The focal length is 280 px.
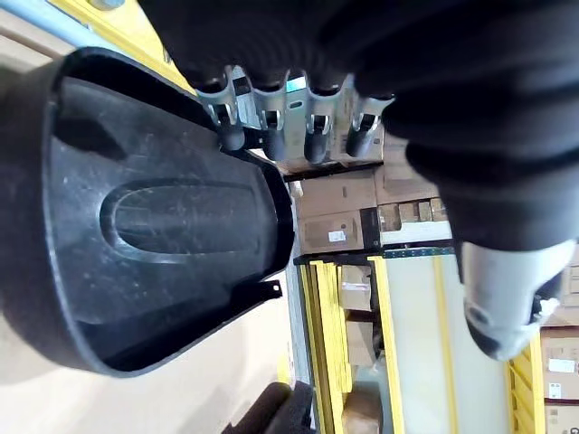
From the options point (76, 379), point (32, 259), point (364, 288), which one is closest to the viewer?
point (32, 259)

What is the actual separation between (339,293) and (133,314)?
1447 mm

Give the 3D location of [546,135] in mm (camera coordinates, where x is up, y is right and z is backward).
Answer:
(21, 54, -60)

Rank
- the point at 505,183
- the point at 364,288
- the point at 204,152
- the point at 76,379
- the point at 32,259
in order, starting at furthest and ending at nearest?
the point at 364,288
the point at 204,152
the point at 76,379
the point at 32,259
the point at 505,183

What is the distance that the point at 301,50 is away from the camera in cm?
8.0

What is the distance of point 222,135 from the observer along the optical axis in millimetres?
195

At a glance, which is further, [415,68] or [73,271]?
[73,271]

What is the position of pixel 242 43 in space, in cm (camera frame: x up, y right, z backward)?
(5.5, -1.5, -8.2)

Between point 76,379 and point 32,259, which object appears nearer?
point 32,259

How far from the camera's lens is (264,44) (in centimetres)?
8.1

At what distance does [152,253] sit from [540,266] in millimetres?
215

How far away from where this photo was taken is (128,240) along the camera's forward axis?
7.23 inches

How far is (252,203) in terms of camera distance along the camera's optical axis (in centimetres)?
34.0

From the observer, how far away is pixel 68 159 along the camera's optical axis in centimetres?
15.3

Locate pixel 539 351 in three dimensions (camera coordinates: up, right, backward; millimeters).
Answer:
(-555, 1140, -1304)

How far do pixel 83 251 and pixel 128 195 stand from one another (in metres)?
0.05

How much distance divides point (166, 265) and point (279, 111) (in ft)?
0.45

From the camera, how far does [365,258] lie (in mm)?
1509

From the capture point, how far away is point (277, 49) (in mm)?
82

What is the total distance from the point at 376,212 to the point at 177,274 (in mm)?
1457

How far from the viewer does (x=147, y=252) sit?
19.5 cm

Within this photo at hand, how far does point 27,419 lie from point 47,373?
2.5 centimetres

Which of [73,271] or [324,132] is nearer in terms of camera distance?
[73,271]
